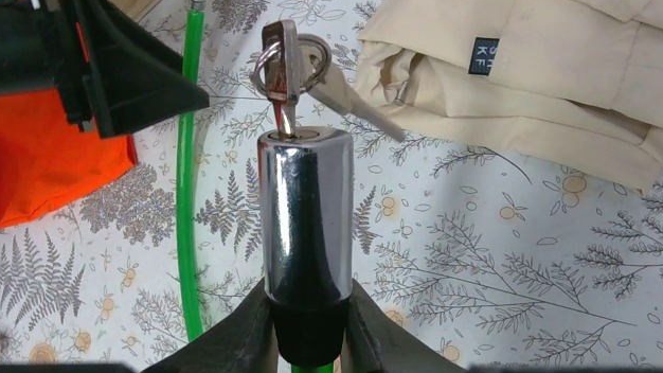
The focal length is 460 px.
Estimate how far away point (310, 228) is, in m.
0.109
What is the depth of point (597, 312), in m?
0.267
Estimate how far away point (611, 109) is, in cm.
25.6
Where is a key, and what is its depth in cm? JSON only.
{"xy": [279, 32], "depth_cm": 10.8}
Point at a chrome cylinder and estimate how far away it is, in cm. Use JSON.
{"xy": [306, 172], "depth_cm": 10.4}
